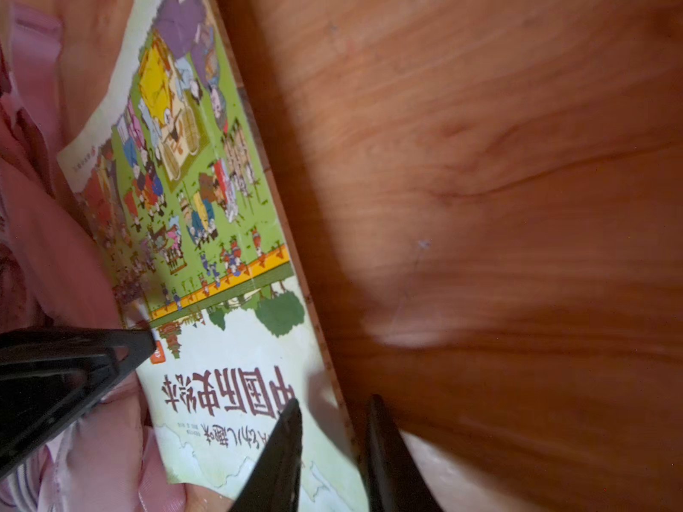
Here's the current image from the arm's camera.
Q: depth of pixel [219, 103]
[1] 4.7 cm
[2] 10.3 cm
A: 2
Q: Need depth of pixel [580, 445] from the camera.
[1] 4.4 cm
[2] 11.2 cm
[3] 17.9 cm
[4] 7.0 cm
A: 4
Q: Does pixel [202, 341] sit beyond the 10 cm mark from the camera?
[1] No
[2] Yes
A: 2
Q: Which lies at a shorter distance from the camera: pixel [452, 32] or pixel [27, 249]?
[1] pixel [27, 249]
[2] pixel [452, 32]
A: 2
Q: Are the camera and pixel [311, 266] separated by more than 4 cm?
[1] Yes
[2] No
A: 1
